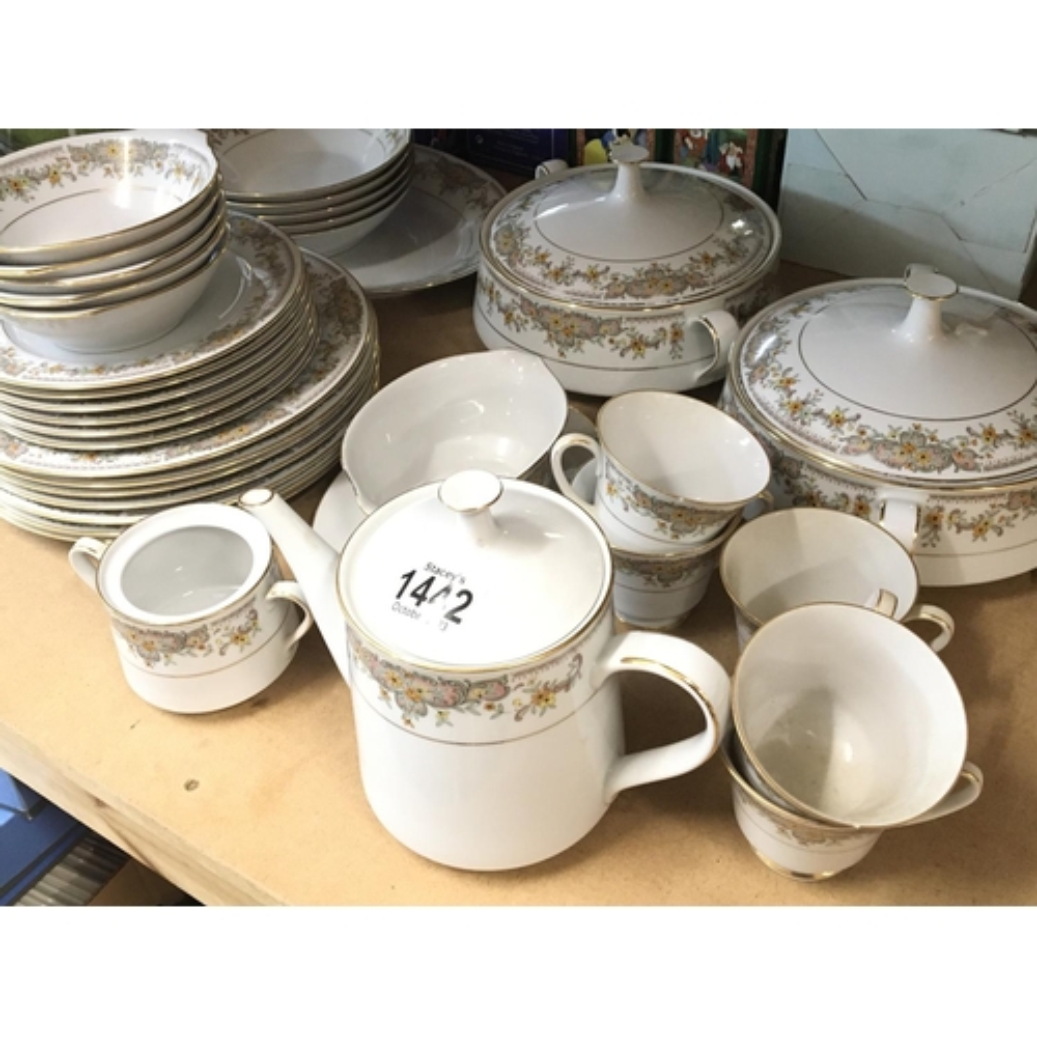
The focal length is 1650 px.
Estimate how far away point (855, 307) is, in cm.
109.4
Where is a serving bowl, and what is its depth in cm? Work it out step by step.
Location: (625, 272)
Edge pixels: (478, 287), (776, 258)
Apparent span = √((776 − 478)² + (287 − 258)²) = 299 px
True span ≈ 21.1 cm
Depth = focal length × true span / apparent span = 1650 × 21.1 / 299 = 116.4 cm
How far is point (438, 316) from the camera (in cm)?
131.5
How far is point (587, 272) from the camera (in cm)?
114.9
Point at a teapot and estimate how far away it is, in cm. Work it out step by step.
Location: (488, 666)
Edge pixels: (272, 492), (608, 803)
Apparent span = √((608 − 272)² + (803 − 492)²) = 458 px
True span ≈ 25.0 cm
Depth = focal length × true span / apparent span = 1650 × 25.0 / 458 = 90.1 cm
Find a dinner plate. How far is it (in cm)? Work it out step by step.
Location: (426, 229)
Edge pixels: (368, 293), (482, 171)
Apparent span = √((482 − 368)² + (293 − 171)²) = 167 px
True span ≈ 13.7 cm
Depth = focal length × true span / apparent span = 1650 × 13.7 / 167 = 135.4 cm
